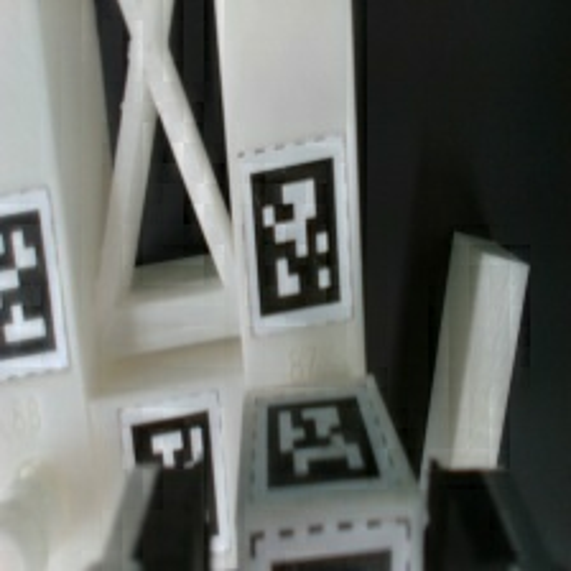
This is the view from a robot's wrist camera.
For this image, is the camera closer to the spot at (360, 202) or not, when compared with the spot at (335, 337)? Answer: No.
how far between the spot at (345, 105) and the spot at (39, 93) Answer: Approx. 69 mm.
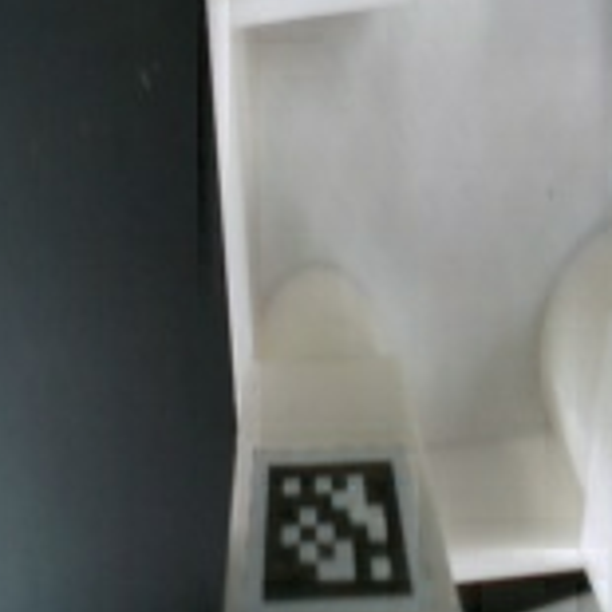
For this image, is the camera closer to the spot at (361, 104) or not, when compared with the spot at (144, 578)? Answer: Yes.
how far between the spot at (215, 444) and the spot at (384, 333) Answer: Approx. 46 mm.
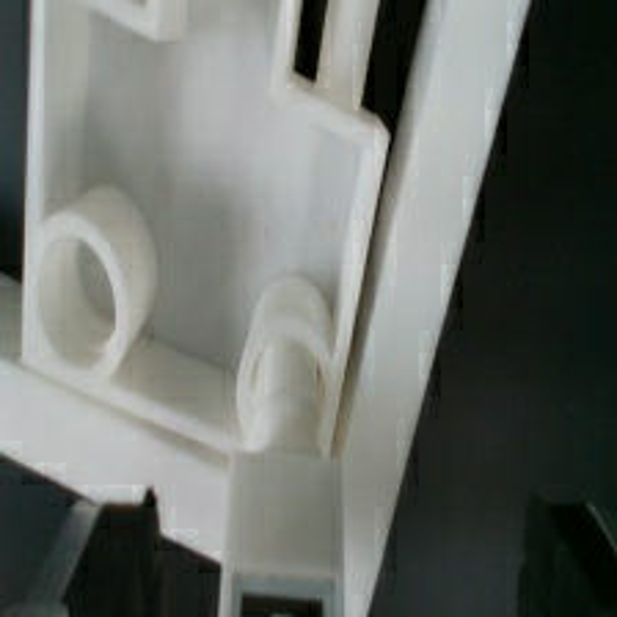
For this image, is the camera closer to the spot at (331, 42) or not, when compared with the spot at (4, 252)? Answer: Yes.
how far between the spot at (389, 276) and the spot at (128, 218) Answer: Approx. 90 mm.
